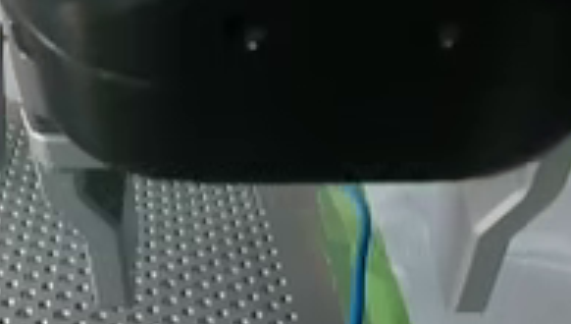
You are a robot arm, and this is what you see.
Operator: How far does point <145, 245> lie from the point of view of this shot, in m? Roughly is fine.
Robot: Roughly 0.56 m from the viewpoint.
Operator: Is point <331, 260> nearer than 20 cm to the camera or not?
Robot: Nope
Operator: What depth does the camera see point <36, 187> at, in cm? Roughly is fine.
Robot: Roughly 62 cm.
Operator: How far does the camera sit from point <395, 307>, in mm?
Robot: Depth: 538 mm.
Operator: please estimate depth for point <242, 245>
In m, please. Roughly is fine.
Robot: 0.58 m, roughly.
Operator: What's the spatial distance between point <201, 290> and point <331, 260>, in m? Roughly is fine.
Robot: Approximately 0.10 m.
